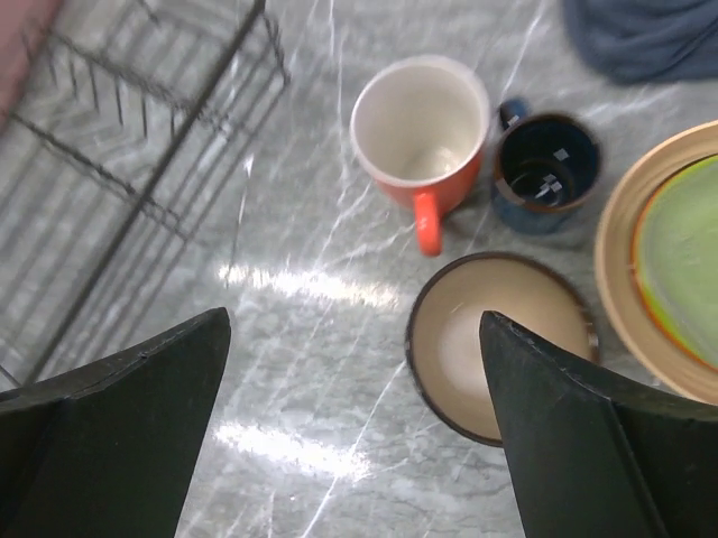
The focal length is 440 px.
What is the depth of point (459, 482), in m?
0.315
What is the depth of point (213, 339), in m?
0.137
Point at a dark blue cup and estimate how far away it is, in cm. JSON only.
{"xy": [546, 165], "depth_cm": 30.7}
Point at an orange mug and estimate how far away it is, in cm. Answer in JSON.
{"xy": [422, 112], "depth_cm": 30.5}
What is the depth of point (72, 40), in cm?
48.4
